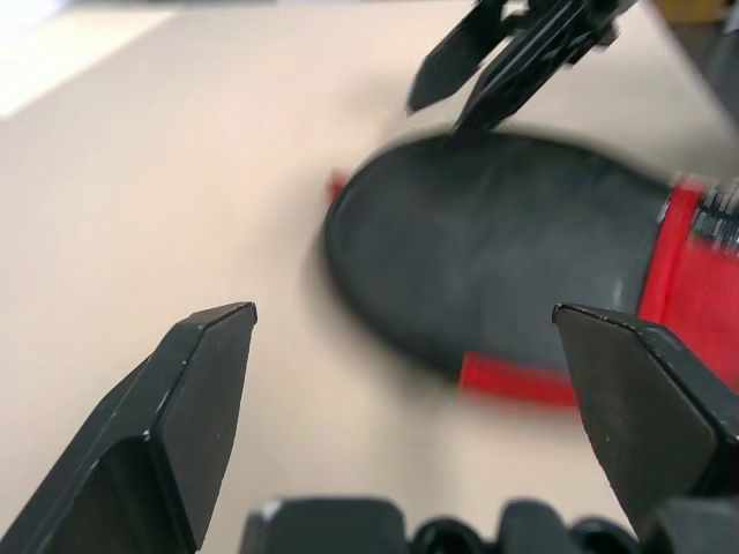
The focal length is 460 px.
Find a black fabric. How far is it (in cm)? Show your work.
Pixel: (460, 237)
Opposite edges: (327, 212), (639, 296)
Size in pixels = √((639 − 327)² + (296 − 212)²) = 323 px
Physical size ≈ 14.1 cm
Depth = focal length × physical size / size in pixels = 460 × 14.1 / 323 = 20.1 cm
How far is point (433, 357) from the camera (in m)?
0.176
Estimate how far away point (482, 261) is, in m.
0.200
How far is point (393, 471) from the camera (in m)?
0.151
